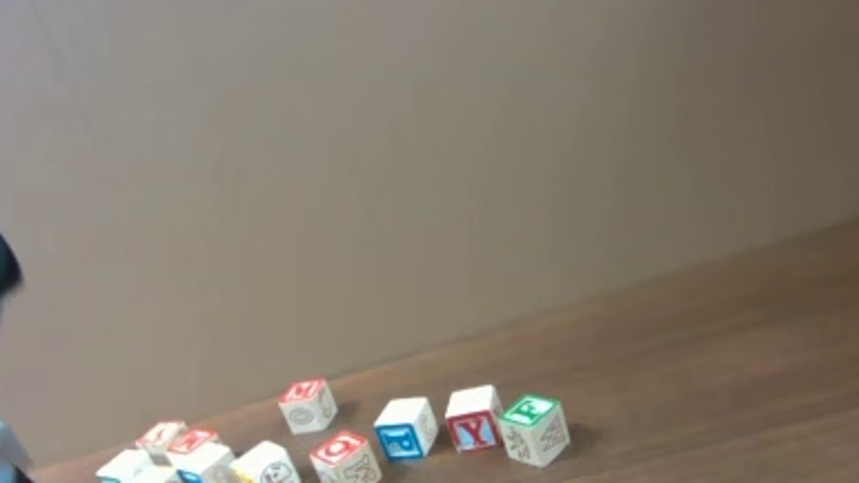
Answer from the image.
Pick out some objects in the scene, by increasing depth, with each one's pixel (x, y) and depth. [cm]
letter cube block: [535, 430]; 42.6 cm
letter cube block: [472, 412]; 46.2 cm
letter cube block: [408, 428]; 47.5 cm
letter cube block: [308, 406]; 55.2 cm
letter cube block: [156, 441]; 56.2 cm

